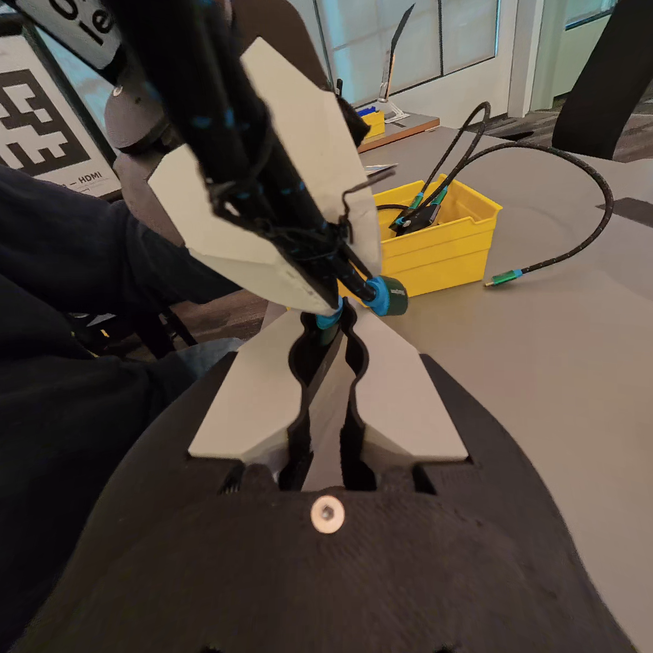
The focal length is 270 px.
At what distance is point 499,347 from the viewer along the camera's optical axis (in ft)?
0.970

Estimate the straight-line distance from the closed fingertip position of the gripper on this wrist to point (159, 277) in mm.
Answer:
269

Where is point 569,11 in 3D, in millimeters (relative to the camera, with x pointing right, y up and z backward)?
(3025, 3917, -3406)

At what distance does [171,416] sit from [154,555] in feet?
0.108

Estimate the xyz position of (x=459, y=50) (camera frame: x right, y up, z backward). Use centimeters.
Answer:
(184.5, 381.4, -378.6)

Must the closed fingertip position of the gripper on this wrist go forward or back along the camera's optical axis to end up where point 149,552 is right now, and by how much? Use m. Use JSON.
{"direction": "back", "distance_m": 0.108}

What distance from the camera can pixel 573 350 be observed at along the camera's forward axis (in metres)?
0.269

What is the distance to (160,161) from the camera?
10.8 cm

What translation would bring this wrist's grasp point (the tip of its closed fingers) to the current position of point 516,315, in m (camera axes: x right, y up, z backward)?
(0.224, -0.002, -0.171)

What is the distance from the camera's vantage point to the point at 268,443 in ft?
0.217

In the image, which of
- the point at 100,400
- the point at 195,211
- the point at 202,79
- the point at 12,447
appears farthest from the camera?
the point at 100,400

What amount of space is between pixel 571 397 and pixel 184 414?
0.986ft

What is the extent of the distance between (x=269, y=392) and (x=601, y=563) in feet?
0.755

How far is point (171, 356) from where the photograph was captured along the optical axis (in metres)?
0.448

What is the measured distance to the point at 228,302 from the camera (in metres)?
2.179

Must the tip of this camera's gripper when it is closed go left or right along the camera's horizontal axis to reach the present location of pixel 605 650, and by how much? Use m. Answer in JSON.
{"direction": "right", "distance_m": 0.039}

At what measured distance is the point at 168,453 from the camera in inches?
2.49

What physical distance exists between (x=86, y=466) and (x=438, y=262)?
42.8 centimetres

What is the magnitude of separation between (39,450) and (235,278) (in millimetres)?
251

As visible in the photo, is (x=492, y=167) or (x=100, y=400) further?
(x=492, y=167)

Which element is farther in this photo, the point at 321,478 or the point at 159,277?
the point at 159,277

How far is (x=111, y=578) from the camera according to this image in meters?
0.042

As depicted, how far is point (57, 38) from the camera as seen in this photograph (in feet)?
0.342

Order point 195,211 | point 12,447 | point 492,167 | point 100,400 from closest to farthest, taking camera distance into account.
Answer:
point 195,211 < point 12,447 < point 100,400 < point 492,167

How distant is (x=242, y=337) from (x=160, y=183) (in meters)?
1.693

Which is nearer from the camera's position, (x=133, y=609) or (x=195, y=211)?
(x=133, y=609)

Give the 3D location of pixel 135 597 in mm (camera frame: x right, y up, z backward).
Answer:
(-28, -40, -40)
